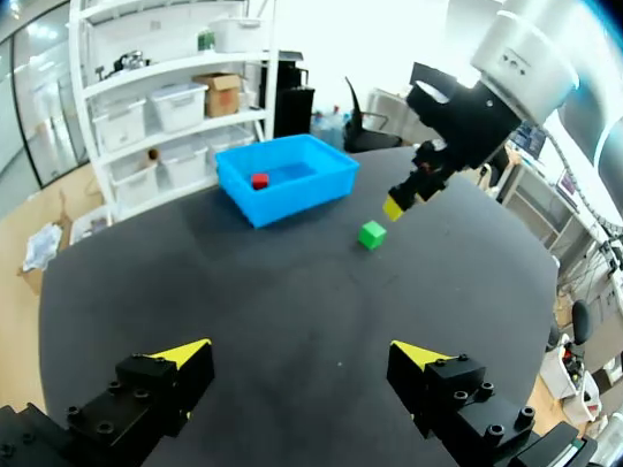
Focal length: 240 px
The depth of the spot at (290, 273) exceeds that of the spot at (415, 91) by 132 mm.
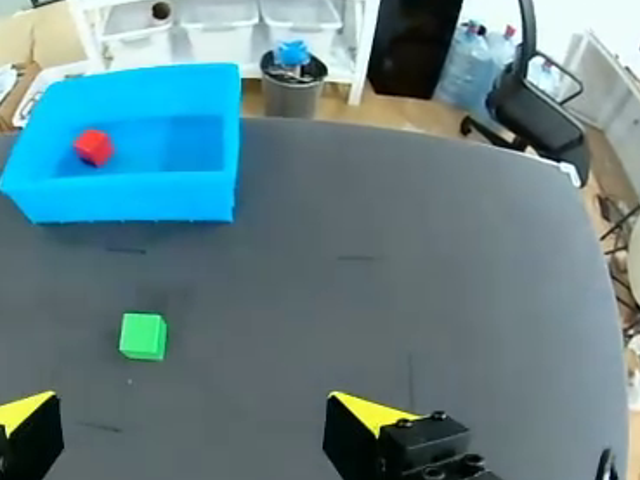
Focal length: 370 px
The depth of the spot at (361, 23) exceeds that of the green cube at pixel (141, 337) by 1064 mm.
